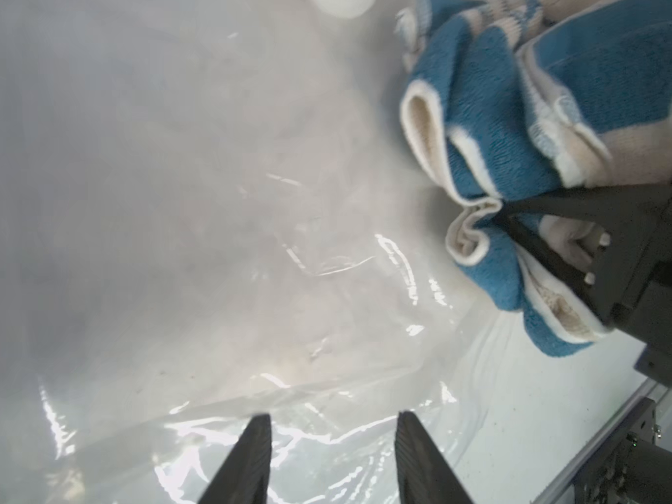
> How far away is the folded towel @ 497,96 from the hand's fingertips? Say it as you would aloud.
fifteen centimetres
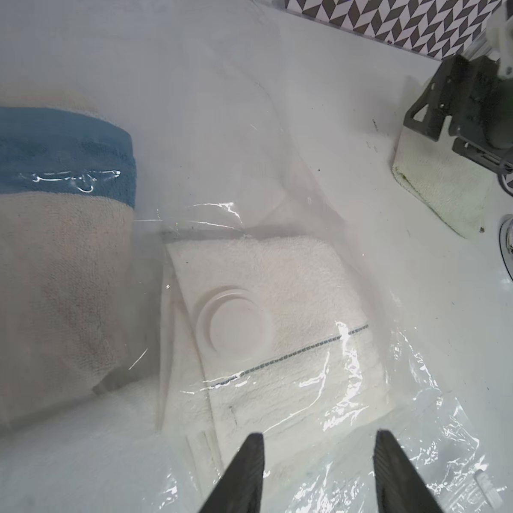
> How far away is the looped white terry towel @ 297,270 from the hand's fingertips? Say it as you would aloud.
sixteen centimetres
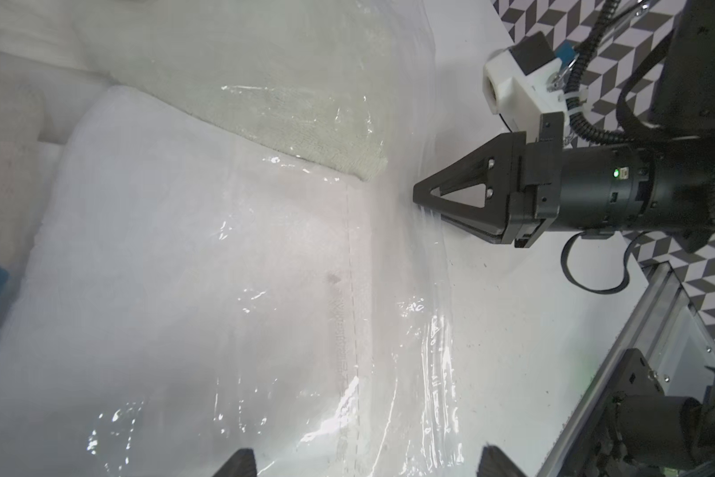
> How far away is the white folded towel @ 178,286 from the hand's fingertips? Say it as you would aloud.
eleven centimetres
